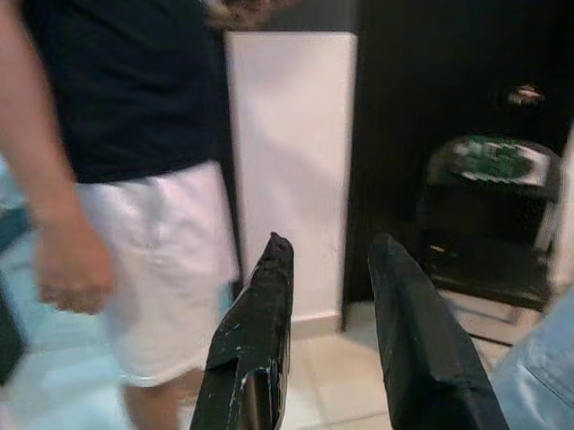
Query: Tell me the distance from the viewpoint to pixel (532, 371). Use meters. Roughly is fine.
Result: 0.27 meters.
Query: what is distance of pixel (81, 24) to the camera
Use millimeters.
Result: 412 millimeters.
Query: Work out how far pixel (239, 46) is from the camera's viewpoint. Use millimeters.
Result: 901 millimeters.
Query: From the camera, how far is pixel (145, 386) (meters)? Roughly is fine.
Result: 0.58 meters.
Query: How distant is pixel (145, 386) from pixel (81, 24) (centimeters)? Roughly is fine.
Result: 52 centimeters.
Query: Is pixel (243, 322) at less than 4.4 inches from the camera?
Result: Yes.
